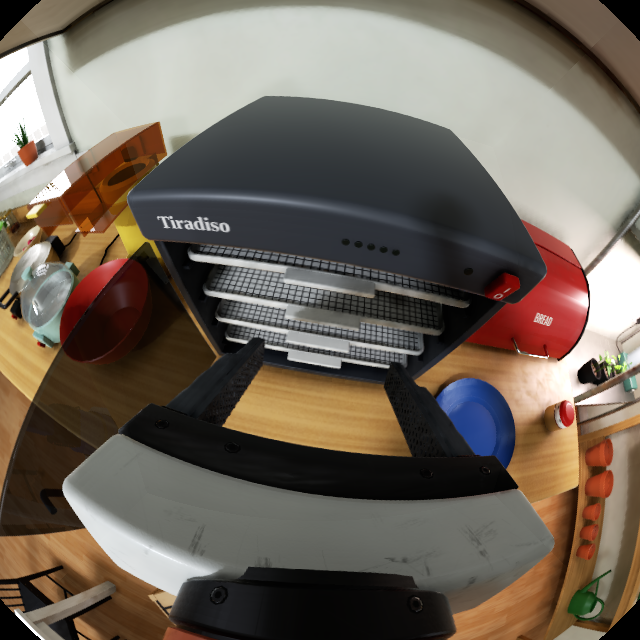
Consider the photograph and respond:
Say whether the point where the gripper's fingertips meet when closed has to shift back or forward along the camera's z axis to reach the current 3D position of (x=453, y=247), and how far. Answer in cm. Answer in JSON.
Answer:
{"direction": "back", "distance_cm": 6.7}

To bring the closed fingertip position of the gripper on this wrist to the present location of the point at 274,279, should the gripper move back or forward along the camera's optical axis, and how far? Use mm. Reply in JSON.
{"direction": "forward", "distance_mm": 92}

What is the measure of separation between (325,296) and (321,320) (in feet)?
0.121

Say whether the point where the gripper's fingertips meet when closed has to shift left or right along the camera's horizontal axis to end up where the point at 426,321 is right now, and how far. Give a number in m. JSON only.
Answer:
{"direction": "right", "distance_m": 0.122}

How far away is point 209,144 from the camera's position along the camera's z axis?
170 millimetres

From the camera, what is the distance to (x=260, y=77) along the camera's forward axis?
0.317 metres

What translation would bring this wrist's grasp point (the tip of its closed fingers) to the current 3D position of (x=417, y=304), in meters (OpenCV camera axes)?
(0.115, -0.055, 0.093)

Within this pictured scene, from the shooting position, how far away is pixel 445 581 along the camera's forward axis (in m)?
0.028

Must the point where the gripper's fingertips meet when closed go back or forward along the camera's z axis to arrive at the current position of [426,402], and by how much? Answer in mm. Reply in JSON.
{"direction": "back", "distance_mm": 70}

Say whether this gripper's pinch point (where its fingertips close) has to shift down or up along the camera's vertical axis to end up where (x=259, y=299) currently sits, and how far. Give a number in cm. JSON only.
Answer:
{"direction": "up", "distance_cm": 5.8}

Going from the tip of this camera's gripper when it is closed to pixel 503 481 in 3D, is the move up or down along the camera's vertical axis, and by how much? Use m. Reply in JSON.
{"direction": "down", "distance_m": 0.018}

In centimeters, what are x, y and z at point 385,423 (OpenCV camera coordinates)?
(10.5, 16.6, 37.8)

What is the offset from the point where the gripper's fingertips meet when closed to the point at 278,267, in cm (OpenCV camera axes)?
(-4.2, -8.2, 1.6)

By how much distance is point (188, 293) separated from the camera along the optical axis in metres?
0.252

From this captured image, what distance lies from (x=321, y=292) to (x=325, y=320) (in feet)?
0.137

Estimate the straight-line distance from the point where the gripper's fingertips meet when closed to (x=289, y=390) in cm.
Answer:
21.0

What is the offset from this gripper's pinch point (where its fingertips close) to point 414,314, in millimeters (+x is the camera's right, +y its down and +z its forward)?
(107, -42, 85)

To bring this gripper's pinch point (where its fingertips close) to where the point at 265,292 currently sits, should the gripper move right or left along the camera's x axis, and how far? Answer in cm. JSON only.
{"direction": "left", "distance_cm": 6.7}

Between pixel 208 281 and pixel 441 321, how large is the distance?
28.2cm

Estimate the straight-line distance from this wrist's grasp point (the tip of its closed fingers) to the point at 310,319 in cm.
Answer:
7.3
